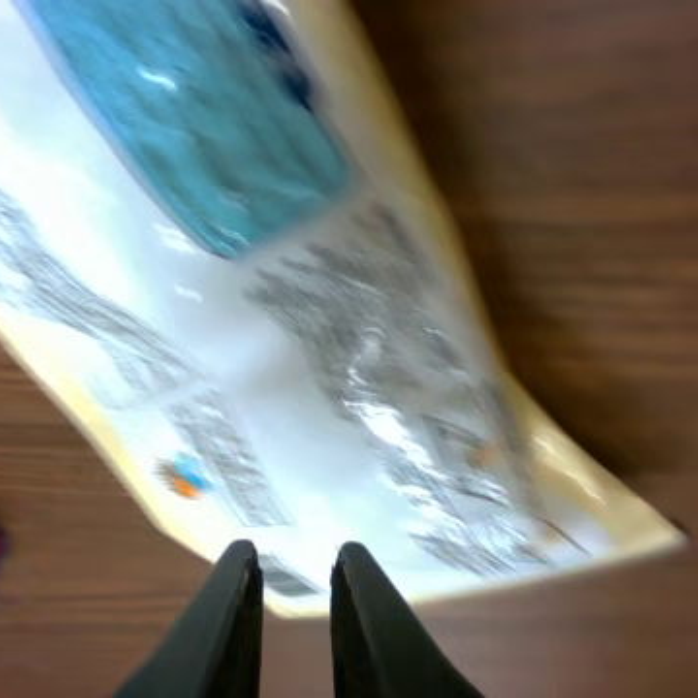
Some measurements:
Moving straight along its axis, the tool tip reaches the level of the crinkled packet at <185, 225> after 5 centimeters.
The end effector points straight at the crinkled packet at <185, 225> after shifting 2 centimeters to the left and 4 centimeters up.
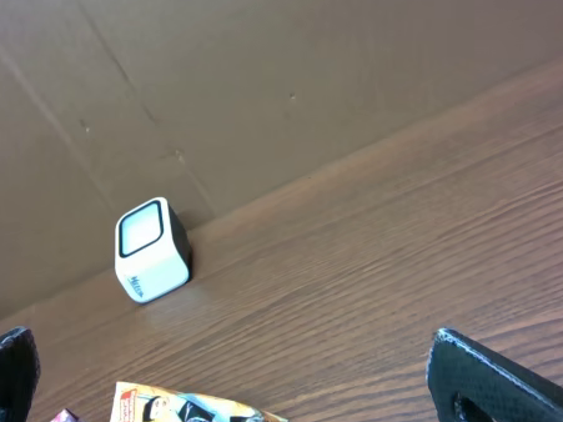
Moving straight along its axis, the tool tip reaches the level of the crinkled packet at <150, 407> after 13 centimeters.
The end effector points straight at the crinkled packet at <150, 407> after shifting 6 centimeters to the left and 18 centimeters down.
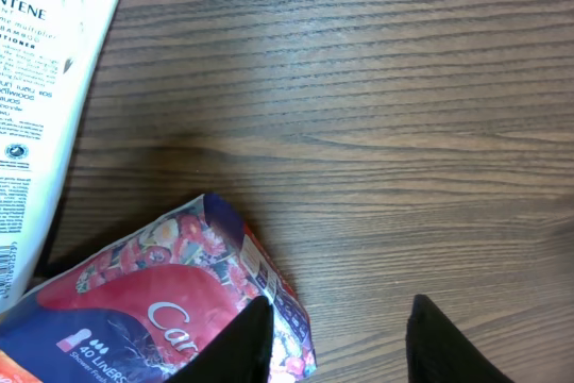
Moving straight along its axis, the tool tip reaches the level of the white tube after 9 centimeters.
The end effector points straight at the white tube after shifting 12 centimeters to the left and 7 centimeters up.
